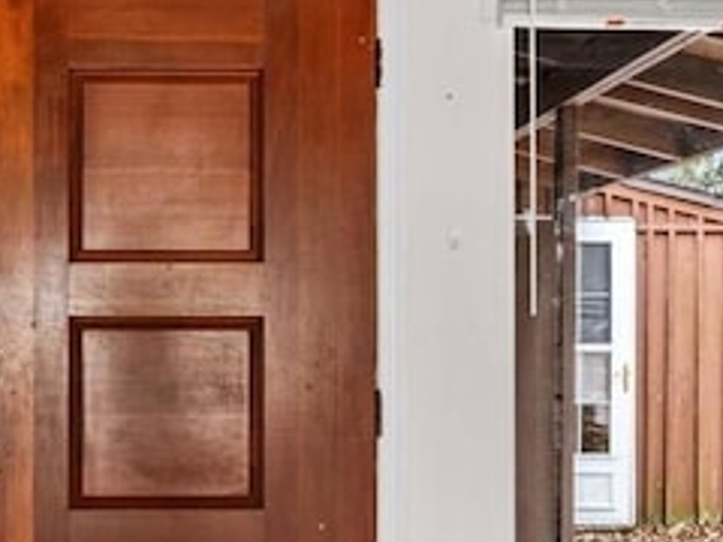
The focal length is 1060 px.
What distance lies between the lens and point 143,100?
2.29m

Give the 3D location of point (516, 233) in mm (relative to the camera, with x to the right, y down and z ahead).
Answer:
(345, -83, 2599)

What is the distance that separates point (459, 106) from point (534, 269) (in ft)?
1.34

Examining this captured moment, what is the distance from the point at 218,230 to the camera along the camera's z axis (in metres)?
2.31

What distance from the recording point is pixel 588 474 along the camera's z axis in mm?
2809

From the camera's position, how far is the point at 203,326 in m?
2.28

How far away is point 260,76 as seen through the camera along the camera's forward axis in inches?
91.9

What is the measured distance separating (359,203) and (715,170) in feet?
3.23

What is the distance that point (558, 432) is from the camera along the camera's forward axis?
2733 millimetres

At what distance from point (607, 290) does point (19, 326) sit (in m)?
1.45

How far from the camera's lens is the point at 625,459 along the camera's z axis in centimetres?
284

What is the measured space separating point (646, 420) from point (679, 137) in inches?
28.1

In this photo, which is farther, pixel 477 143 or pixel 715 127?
pixel 715 127

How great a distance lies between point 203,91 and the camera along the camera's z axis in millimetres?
2314

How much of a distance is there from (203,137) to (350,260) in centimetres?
42

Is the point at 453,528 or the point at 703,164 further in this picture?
the point at 703,164

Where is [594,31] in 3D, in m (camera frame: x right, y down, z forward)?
(0.52, -0.55, 2.65)

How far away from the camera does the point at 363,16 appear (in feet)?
7.83

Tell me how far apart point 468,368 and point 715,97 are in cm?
99

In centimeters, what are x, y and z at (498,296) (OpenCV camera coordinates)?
(28, 6, 241)
